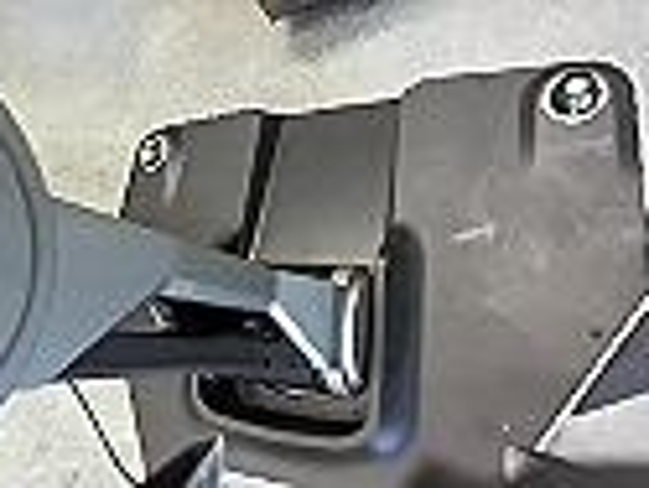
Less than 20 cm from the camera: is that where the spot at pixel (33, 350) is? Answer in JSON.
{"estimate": true}
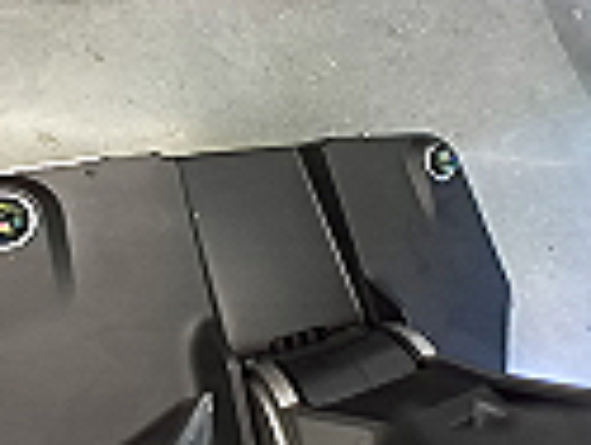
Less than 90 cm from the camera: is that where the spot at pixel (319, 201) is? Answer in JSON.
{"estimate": true}
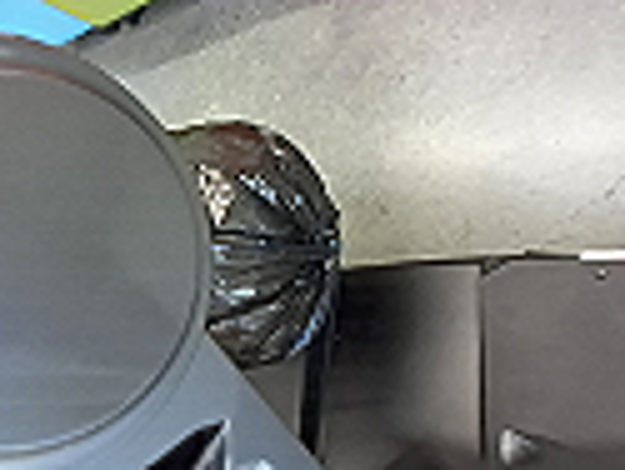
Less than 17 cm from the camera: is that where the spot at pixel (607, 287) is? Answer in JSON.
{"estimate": false}
